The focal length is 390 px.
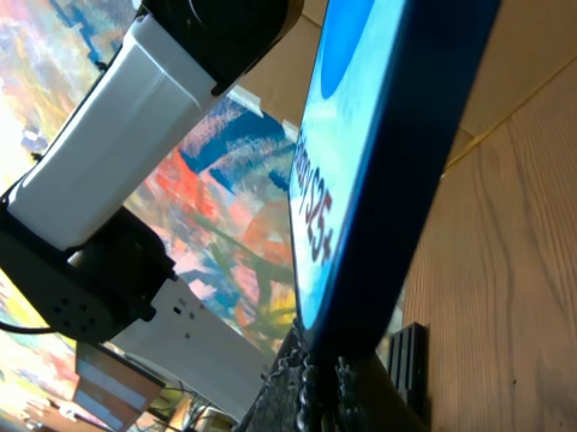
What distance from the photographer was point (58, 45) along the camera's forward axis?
88.3 centimetres

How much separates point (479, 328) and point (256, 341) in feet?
3.80

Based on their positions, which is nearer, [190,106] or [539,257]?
[190,106]

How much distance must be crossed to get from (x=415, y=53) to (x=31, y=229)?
300 mm

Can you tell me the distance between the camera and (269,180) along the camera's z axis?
38.32 inches

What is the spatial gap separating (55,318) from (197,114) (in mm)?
189

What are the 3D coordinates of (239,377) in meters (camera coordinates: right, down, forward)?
(-0.044, 0.148, 0.359)

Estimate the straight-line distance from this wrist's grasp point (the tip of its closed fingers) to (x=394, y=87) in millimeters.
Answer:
69

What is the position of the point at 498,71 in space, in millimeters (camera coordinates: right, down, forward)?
(362, -250, 644)

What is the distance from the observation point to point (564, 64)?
60.4 centimetres

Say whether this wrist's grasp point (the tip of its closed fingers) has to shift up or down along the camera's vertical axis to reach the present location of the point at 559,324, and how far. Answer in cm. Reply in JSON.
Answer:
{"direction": "down", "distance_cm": 7.4}

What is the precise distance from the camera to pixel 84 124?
237 mm

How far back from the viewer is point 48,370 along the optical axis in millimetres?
2550

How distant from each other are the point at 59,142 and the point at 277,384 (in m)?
0.24

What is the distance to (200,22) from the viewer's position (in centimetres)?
19.6

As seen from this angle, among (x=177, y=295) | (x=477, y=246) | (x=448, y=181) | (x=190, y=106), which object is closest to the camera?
(x=190, y=106)

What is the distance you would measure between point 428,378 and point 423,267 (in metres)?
0.22

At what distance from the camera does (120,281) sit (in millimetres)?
319

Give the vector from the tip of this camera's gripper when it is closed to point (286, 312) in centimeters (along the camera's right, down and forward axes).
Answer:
(-0.9, 29.5, 123.9)

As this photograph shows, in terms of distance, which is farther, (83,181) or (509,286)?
(509,286)

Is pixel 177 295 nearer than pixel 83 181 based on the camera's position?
No

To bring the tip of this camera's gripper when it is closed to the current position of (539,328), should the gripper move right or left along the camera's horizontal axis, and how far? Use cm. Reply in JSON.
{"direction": "right", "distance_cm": 25.6}

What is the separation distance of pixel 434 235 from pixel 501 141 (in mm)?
203

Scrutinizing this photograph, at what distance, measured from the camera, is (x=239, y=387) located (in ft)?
1.18

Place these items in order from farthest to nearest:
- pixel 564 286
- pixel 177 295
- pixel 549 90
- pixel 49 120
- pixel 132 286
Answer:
pixel 49 120 > pixel 549 90 > pixel 564 286 > pixel 177 295 > pixel 132 286

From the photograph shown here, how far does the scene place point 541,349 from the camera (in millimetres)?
372

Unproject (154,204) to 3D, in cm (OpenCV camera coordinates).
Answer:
(-38.8, -3.3, 116.5)
